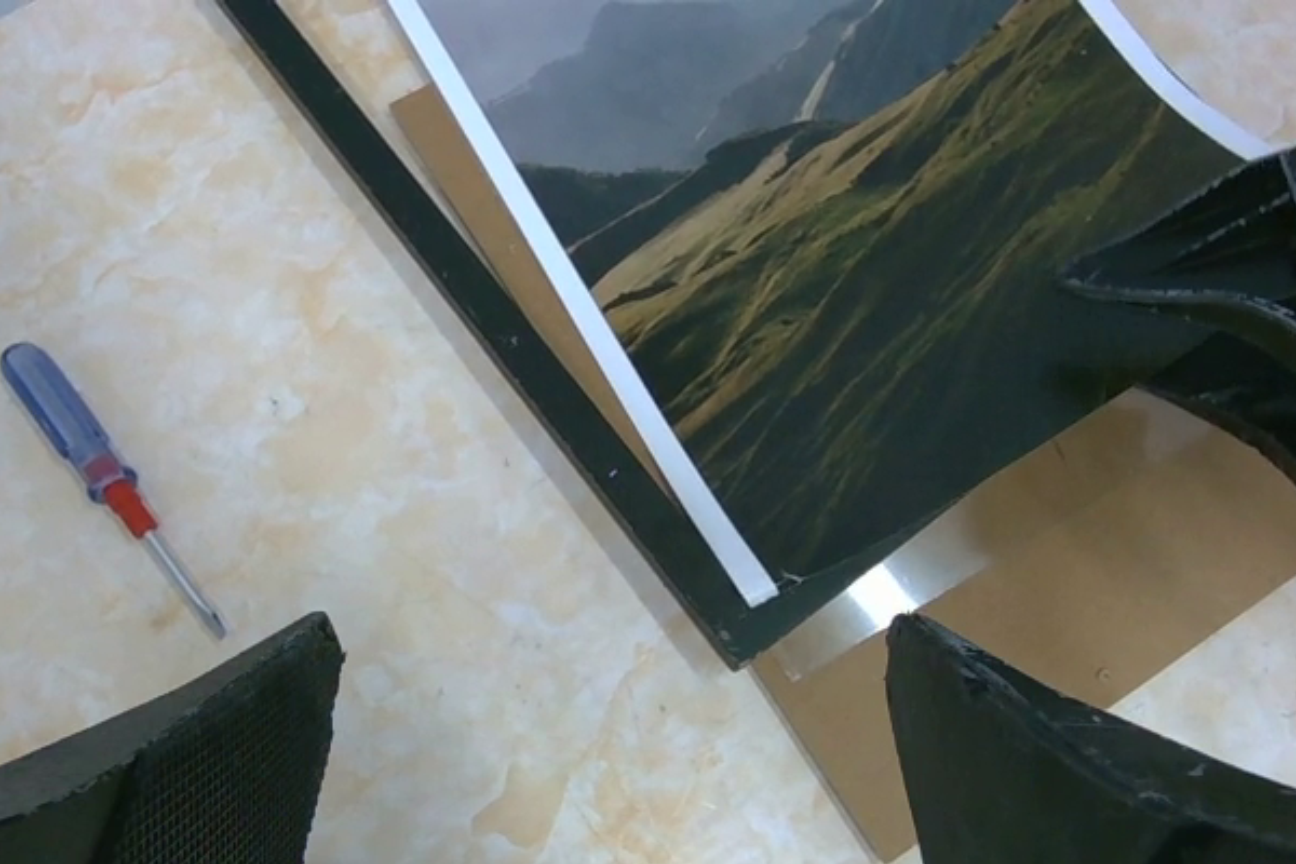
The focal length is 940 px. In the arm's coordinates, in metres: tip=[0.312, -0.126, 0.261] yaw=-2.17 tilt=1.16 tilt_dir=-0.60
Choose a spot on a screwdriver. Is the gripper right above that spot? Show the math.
Screwdriver: at (42, 387)
Where the gripper would land: (615, 736)
Error right in the image: about -0.246 m
Error up in the image: about 0.142 m
Image right, in the arm's axes = (cos(yaw), sin(yaw)) = (cos(-2.17), sin(-2.17)) = (-0.564, -0.826)
Image up, in the arm's axes = (-sin(yaw), cos(yaw)) = (0.826, -0.564)
Move = error right * image right + error up * image up = -0.246 * (-0.564, -0.826) + 0.142 * (0.826, -0.564) = (0.256, 0.123) m
Target = tip + move = (0.312, -0.126) + (0.256, 0.123) = (0.568, -0.003) m
Distance to move = sqrt(0.256^2 + 0.123^2) = 0.284 m
Lined up (within 0.02 m)? 0.284 >= 0.02, so no
